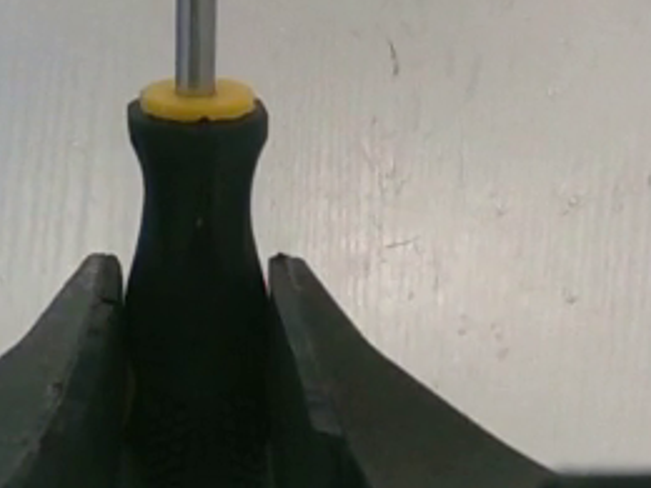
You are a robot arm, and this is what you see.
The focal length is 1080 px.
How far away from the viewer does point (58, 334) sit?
Its depth is about 0.110 metres.
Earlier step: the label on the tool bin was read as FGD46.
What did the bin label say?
FGD46
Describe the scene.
A screwdriver with a dark handle, a yellow collar and a metal shaft is seen between two dark gripper fingers. Behind it is a pale, lightly scratched surface. The rest of the view is mostly empty.
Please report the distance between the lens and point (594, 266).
Around 0.417 metres.
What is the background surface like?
It is a pale, whitish surface with faint grain-like lines and some scuffs.
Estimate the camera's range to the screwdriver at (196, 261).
About 0.135 metres.
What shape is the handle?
It is long and rounded, narrowing to a neck below its flared top end.
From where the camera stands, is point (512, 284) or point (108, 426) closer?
Pretty sure it's point (108, 426).
